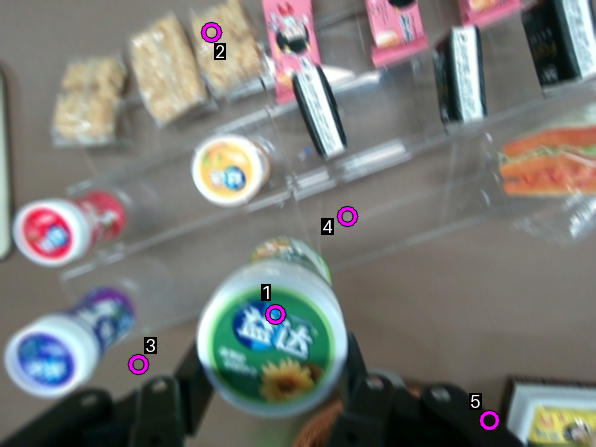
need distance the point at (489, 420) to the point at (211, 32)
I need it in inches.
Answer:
16.8 inches
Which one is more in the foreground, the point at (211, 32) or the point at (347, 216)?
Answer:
The point at (211, 32)
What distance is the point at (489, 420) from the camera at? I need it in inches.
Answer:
3.5 inches
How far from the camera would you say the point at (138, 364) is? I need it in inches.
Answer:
20.2 inches
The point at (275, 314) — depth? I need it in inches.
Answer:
4.9 inches
